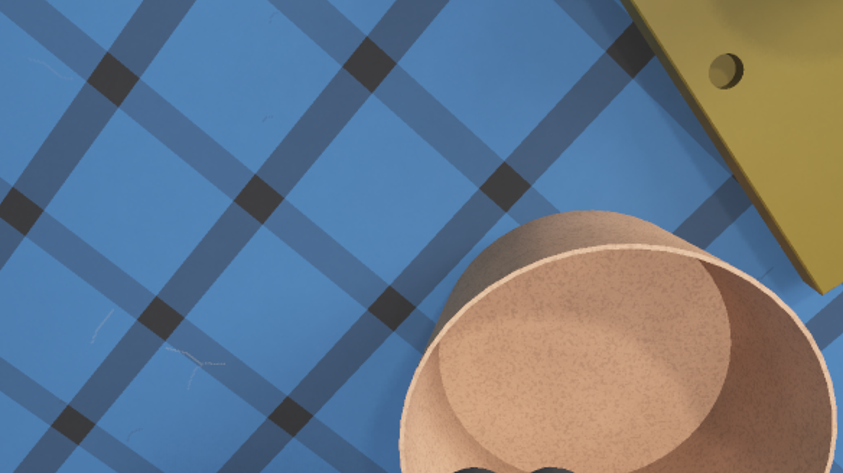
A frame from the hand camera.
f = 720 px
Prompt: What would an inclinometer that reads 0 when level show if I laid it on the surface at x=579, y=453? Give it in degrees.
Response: 0 degrees

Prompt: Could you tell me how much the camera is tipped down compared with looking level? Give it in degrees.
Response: 74 degrees

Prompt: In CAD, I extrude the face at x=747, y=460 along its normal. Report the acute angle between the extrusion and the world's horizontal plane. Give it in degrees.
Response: 7 degrees

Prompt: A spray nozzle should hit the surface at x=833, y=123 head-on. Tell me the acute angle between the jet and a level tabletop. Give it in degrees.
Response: 90 degrees

